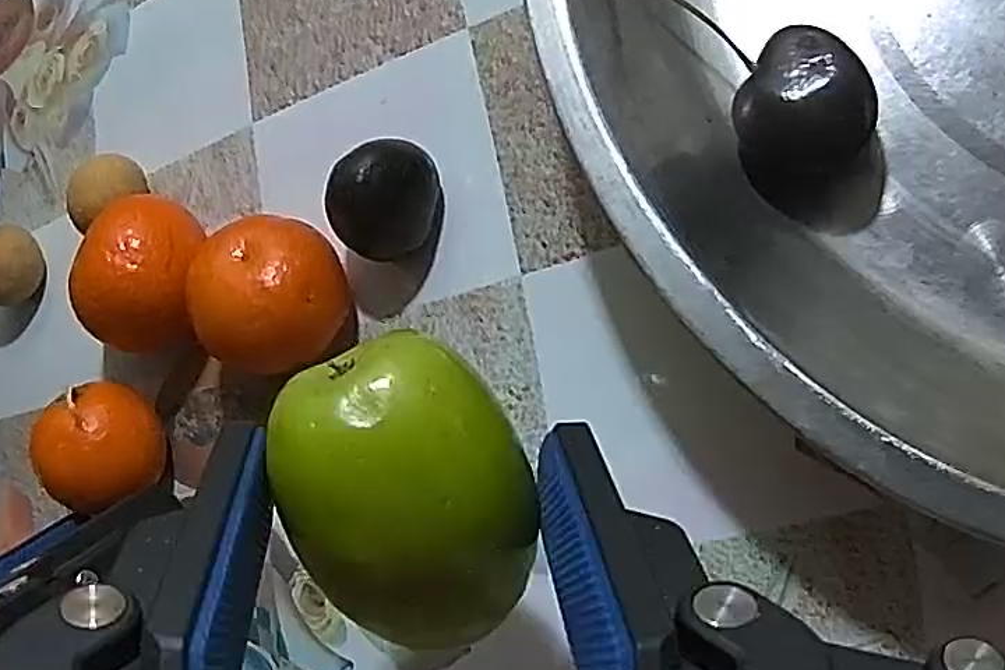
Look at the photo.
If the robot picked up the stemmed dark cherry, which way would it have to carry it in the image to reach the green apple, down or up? down
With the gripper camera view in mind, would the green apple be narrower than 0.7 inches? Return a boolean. false
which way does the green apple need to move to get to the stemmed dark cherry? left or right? right
